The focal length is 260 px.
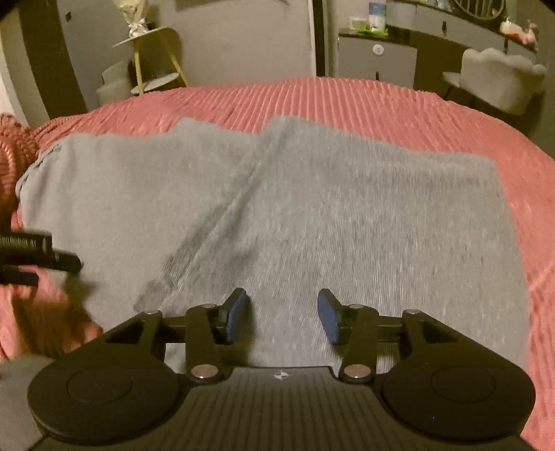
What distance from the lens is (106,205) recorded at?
0.24 meters

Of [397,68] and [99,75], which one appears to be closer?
[397,68]

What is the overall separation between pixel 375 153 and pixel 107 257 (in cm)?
27.2

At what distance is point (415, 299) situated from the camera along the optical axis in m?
0.15

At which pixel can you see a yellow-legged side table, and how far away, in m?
[152, 84], 1.628 m

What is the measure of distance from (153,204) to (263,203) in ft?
0.38

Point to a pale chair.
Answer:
[499,80]

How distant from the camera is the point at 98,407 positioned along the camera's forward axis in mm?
36

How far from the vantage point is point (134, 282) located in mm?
181

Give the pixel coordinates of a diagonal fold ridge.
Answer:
(235,201)

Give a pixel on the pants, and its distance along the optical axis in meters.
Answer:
[312,208], 0.200 meters

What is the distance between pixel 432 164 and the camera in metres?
0.21

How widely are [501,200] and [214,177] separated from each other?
10.72 inches

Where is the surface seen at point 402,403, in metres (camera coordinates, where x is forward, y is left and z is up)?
(0.044, -0.027, -0.037)

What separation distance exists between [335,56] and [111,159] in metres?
1.40

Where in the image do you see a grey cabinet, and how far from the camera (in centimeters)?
[378,62], 102.0 centimeters

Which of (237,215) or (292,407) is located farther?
(237,215)

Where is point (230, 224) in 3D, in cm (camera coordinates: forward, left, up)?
(18.8, 3.8, 0.8)

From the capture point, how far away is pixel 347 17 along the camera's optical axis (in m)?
1.10

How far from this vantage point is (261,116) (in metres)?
0.35

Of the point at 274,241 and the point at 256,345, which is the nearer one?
the point at 256,345

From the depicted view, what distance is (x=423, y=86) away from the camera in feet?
3.39
